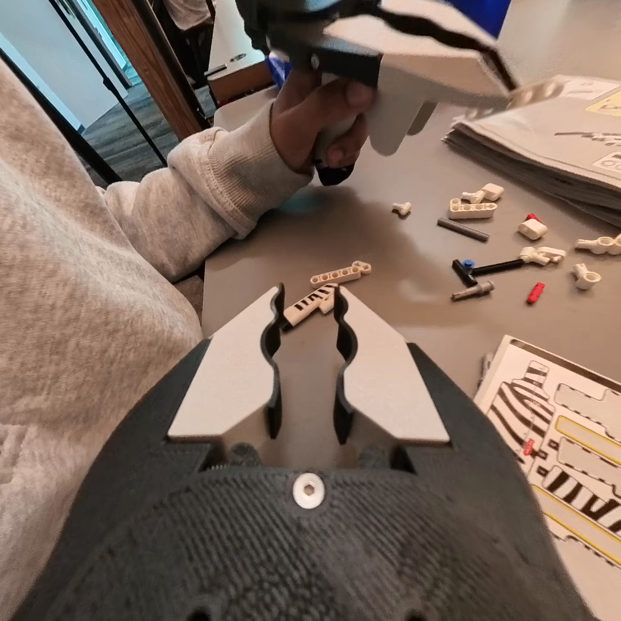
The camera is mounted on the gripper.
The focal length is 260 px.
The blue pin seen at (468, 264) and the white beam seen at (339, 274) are 3.6 inches apart.
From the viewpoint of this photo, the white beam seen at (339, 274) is 8.0 inches away.
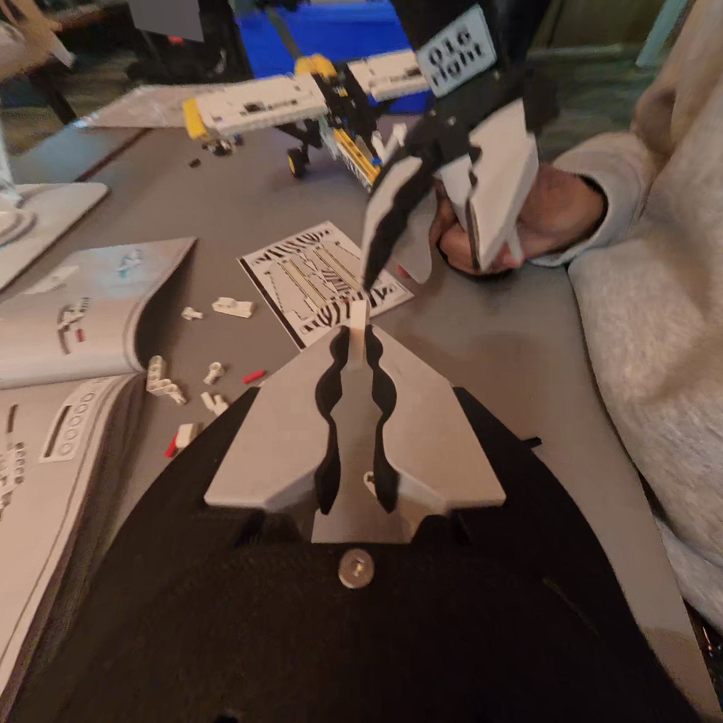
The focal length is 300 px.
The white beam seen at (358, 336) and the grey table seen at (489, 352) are 4.6 inches apart.
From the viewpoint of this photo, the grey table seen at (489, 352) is 8.6 inches away.
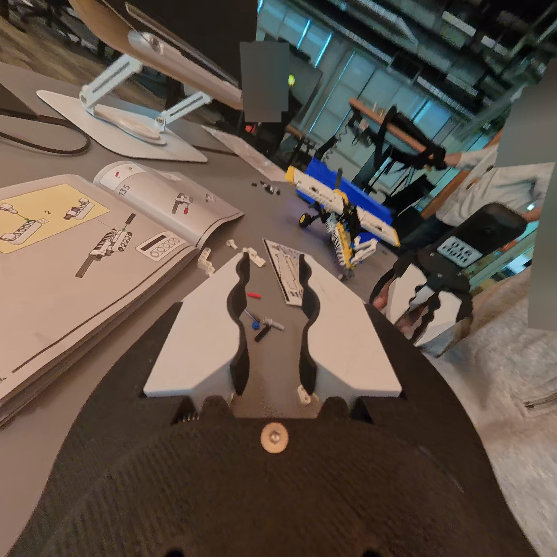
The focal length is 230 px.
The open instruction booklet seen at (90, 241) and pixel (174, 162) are 11.8 inches apart.
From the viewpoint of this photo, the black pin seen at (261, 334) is 8.7 inches away.
